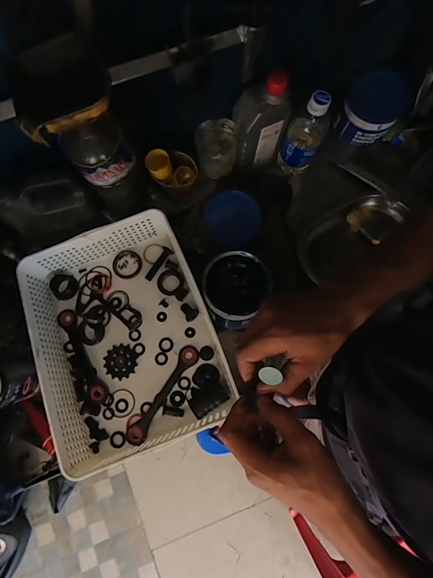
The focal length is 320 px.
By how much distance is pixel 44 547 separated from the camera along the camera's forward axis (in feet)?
4.014

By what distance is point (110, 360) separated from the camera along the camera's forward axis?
514mm

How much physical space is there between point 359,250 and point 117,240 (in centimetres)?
41.8

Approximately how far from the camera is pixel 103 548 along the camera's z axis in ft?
3.995

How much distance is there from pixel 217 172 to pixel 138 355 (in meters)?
0.363

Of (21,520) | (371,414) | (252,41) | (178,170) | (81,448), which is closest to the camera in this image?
(371,414)

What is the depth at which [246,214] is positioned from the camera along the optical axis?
585mm

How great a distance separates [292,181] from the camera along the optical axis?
62.3 cm

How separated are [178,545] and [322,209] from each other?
130.9 cm

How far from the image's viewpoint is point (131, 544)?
1.212 meters

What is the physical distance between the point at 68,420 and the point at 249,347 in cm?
30.8

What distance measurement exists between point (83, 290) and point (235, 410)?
13.74 inches

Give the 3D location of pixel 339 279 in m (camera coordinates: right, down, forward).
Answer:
(0.210, -0.016, 0.564)

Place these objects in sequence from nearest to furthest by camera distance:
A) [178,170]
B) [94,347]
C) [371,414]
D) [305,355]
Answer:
[305,355] → [371,414] → [94,347] → [178,170]

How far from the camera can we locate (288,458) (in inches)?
11.99

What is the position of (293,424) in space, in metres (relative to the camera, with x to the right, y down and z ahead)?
(0.077, 0.135, 0.329)

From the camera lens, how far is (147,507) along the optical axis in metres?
1.243

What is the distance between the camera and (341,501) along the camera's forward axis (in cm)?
30.0

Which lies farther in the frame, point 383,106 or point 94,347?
point 383,106

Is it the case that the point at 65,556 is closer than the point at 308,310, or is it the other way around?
the point at 308,310

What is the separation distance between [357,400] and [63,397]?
0.405 m

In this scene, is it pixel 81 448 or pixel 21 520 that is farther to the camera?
pixel 21 520

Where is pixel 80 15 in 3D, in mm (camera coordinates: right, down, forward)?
(-134, -269, 315)
